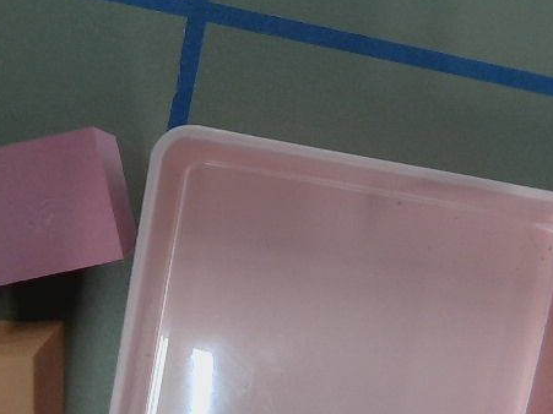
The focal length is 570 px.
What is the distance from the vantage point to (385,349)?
1.076ft

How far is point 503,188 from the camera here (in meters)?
0.227

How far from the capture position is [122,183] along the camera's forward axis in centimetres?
28.8

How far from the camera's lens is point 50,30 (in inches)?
11.52

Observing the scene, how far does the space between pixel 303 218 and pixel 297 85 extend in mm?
73

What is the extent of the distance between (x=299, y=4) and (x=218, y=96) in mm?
65

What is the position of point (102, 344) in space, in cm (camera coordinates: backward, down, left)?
(-30.8, 7.7, 9.7)

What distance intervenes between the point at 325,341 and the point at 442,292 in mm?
73

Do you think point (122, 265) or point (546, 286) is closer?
point (122, 265)

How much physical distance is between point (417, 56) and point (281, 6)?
0.080 meters

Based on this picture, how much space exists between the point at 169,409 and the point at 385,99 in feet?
0.695

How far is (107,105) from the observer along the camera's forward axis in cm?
29.9

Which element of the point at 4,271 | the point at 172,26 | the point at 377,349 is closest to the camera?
the point at 4,271

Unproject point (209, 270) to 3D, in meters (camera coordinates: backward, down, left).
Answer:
(-0.312, 0.035, 0.037)

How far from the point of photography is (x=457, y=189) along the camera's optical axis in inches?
9.37

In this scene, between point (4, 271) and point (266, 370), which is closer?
point (4, 271)

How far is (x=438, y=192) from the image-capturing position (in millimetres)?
316

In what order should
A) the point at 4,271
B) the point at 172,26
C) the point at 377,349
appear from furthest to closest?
the point at 377,349, the point at 172,26, the point at 4,271

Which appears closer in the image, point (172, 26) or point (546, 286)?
point (172, 26)

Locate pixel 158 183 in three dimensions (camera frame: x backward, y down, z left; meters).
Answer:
(-0.208, -0.009, 0.044)

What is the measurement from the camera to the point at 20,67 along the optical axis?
29.2 cm

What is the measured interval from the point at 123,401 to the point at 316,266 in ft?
0.456

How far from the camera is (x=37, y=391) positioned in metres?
0.256
